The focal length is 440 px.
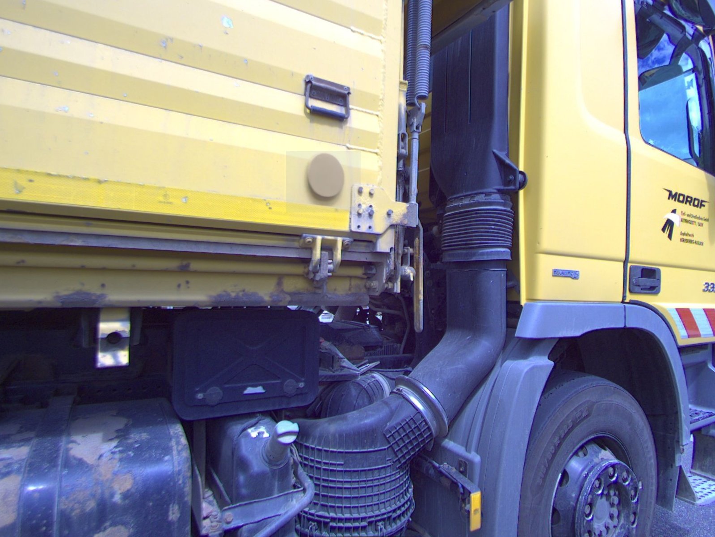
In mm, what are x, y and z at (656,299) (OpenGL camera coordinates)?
(1404, -138, -2028)

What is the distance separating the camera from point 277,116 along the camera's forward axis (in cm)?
112

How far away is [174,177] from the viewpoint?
1.31 meters

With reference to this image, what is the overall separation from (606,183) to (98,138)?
174 centimetres

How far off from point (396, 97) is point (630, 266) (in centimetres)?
130

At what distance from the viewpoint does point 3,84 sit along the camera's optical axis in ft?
3.48

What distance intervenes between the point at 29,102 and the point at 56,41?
6.5 inches

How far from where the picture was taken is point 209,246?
3.72 ft

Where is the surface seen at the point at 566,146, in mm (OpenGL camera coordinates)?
(753, 421, -1569)

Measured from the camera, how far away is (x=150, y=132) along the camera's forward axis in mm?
1267

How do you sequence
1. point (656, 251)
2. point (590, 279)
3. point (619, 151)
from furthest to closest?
point (656, 251) → point (619, 151) → point (590, 279)

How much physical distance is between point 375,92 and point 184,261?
2.15ft

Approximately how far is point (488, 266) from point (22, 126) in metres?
1.43

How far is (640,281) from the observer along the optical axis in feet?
6.25

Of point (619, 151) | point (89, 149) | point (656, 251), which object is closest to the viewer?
point (89, 149)

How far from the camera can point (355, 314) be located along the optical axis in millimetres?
3277

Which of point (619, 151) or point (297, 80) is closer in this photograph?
point (297, 80)

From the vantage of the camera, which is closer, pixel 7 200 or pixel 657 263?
pixel 7 200

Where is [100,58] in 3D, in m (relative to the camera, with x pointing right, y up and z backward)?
(-0.68, 0.54, -1.20)

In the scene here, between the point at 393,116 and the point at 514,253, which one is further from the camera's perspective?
the point at 514,253

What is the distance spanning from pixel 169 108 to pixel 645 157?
195cm

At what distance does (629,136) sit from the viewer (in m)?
1.85

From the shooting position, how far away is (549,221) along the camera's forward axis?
162cm
